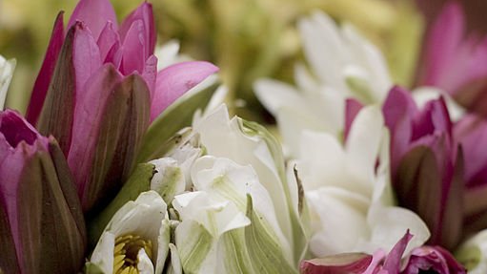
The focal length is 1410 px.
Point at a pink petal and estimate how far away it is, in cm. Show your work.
Position in the image: (46, 71)
Opposite edges: (30, 121), (63, 12)
Apparent size = sqrt((63 - 30)**2 + (121 - 12)**2) = 114 px
Actual size ~ 4.5 cm
Depth = focal length * actual size / apparent size = 1410 * 4.5 / 114 = 55.7 cm
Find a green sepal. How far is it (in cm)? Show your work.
Position in the image: (175, 117)
Opposite edges: (137, 159), (217, 74)
Apparent size = sqrt((217 - 137)**2 + (159 - 74)**2) = 117 px
Actual size ~ 4.5 cm
Depth = focal length * actual size / apparent size = 1410 * 4.5 / 117 = 54.2 cm
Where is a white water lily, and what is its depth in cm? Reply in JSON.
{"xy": [240, 225], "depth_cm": 50.5}
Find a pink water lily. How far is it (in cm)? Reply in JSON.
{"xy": [105, 92], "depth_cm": 52.0}
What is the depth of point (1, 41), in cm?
71.7
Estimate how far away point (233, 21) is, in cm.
72.8
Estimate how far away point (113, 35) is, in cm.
52.9
